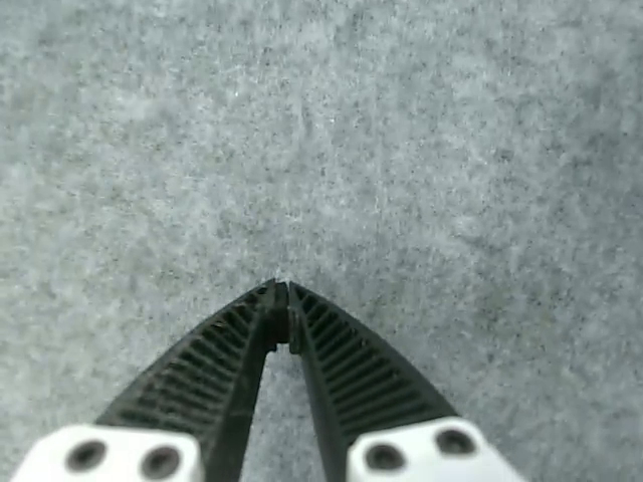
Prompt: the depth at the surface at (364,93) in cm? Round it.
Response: 14

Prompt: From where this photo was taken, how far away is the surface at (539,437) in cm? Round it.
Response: 14

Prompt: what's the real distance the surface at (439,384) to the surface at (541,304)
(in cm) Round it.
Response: 4

